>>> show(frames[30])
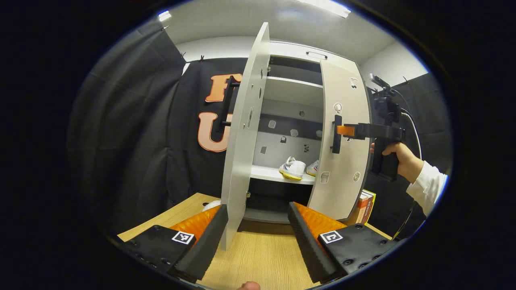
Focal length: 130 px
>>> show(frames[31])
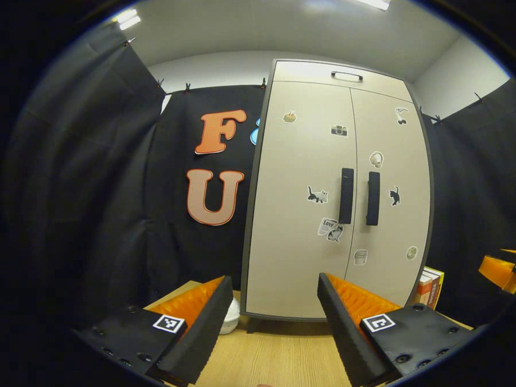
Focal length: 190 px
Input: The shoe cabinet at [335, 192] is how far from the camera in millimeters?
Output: 407 mm.
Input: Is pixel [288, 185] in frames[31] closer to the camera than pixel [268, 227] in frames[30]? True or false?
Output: True.
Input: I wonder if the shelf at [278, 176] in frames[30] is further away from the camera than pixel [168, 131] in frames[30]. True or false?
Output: False.
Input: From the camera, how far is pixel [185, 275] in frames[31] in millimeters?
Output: 955 mm.
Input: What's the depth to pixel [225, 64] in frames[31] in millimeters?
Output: 1048 mm.
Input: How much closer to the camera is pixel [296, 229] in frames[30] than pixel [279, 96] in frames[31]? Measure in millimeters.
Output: 376 mm.
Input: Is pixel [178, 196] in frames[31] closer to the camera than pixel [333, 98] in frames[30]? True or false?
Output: False.
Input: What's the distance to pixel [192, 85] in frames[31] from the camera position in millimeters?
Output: 1061 mm.
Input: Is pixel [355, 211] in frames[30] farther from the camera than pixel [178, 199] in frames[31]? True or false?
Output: False.
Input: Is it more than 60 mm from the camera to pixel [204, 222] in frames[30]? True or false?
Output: True.
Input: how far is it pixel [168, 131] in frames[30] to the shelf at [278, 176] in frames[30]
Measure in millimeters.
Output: 838 mm.
